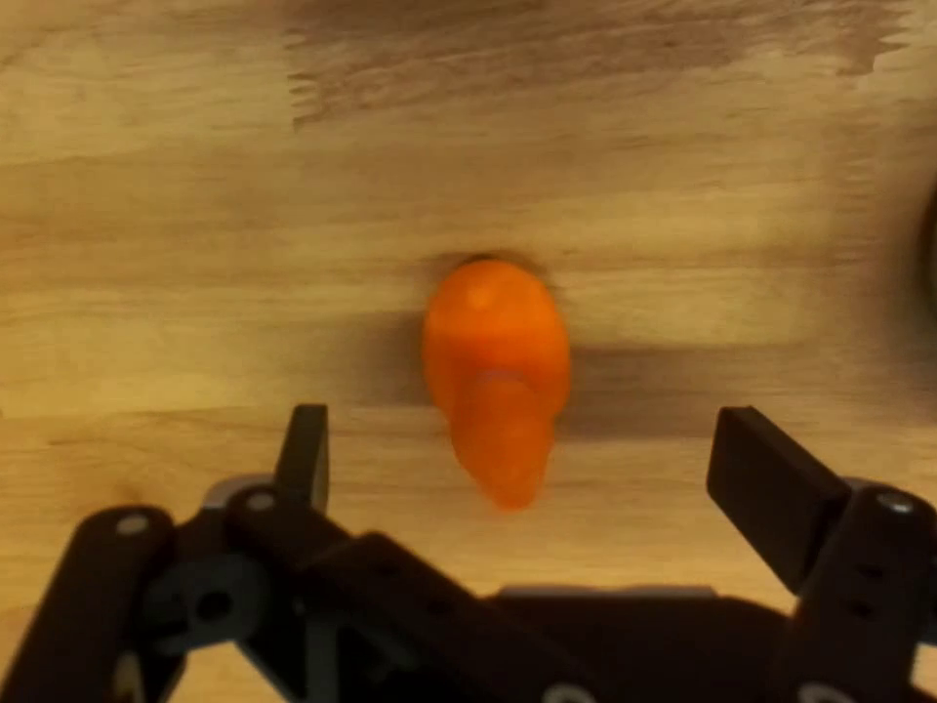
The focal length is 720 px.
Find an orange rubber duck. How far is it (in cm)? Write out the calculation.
Pixel: (497, 331)
Endpoints: (427, 384), (570, 384)
Apparent size = 570 − 427 = 143 px
Real size ≈ 3.6 cm
Depth = focal length × real size ÷ apparent size = 720 × 3.6 ÷ 143 = 18.1 cm
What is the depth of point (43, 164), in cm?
18.9
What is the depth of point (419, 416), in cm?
21.0
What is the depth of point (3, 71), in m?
0.179
